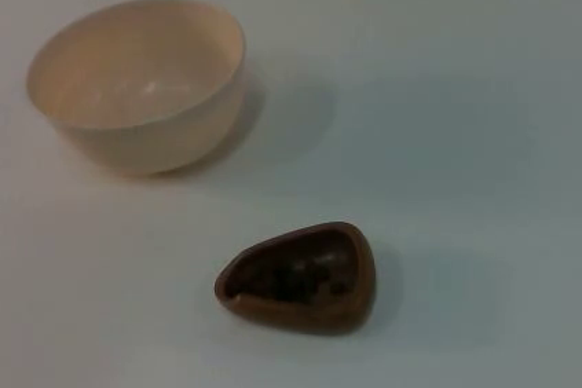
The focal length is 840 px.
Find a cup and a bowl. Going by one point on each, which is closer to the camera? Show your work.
Cup: at (299, 279), depth: about 49.8 cm
Bowl: at (139, 84), depth: about 62.6 cm
Compare the depths: 49.8 < 62.6
Answer: cup
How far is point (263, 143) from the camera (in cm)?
60.2
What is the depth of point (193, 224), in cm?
55.4
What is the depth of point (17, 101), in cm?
65.6
